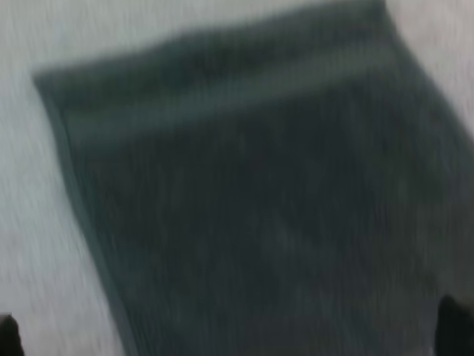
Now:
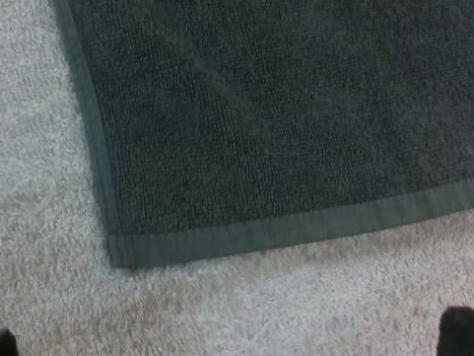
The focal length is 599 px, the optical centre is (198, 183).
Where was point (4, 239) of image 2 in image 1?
out of view
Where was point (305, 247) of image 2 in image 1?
out of view
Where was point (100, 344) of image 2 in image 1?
out of view
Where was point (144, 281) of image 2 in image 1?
out of view
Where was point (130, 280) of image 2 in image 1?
out of view
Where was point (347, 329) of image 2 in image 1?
out of view
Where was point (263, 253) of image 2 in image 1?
out of view
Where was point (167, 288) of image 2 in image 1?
out of view
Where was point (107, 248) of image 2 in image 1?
out of view
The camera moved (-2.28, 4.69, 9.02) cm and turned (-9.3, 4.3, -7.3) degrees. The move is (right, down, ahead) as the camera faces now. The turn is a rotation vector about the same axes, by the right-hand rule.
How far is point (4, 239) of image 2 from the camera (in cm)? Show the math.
In image 1: out of view, so can't triangulate
Estimated depth ≈ 20.1 cm
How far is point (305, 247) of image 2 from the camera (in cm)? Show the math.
In image 1: out of view, so can't triangulate
Estimated depth ≈ 22.4 cm
